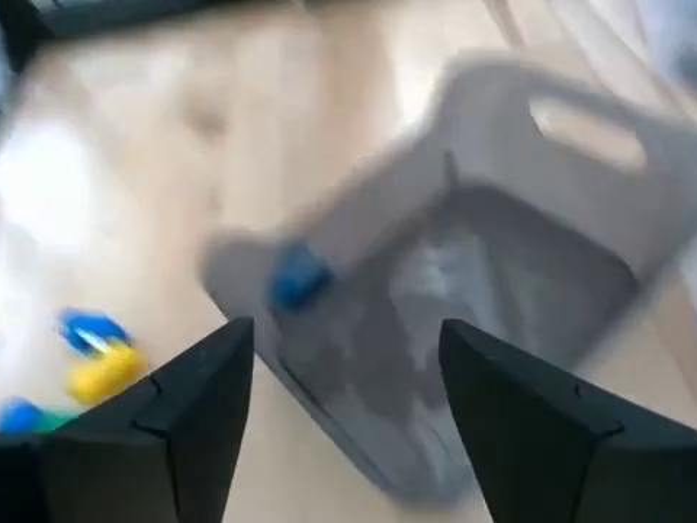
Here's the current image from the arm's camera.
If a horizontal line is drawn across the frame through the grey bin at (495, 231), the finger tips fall below it.
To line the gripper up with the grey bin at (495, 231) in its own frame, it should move 10.0 centimetres right and 2.6 centimetres down.
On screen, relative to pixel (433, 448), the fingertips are higher.
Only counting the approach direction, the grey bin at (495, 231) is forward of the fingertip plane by 17.7 centimetres.
